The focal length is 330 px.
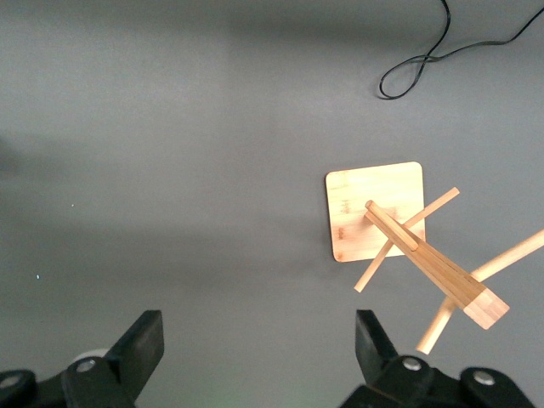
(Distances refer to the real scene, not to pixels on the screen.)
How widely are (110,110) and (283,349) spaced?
53.3 cm

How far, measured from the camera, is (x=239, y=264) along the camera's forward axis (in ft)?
1.96

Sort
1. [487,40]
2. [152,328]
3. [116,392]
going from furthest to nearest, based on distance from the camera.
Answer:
[487,40] > [152,328] > [116,392]

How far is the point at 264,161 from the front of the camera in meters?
0.56

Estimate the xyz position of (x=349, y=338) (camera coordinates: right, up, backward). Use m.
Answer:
(0.141, -0.251, -0.616)

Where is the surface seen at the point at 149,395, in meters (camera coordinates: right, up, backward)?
(-0.252, -0.383, -0.655)

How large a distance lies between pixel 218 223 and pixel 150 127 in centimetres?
20.2

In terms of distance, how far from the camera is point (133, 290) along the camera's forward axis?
2.017ft

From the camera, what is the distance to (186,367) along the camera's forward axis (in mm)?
641

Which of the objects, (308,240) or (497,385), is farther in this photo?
(308,240)

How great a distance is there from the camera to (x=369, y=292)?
0.60m

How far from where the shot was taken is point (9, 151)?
576mm

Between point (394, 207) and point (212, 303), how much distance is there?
371 mm

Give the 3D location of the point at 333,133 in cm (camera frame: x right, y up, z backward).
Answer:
(9.9, 12.0, -54.8)

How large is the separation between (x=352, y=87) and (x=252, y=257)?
0.34m

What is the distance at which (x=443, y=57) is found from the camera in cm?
52.0

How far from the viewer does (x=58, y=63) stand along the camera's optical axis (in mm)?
545

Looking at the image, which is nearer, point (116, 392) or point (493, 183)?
point (116, 392)

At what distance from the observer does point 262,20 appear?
522 millimetres

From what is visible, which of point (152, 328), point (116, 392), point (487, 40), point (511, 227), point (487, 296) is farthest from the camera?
point (511, 227)

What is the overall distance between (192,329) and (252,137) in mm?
377

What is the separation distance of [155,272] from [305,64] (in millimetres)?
450

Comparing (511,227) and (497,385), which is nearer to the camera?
(497,385)
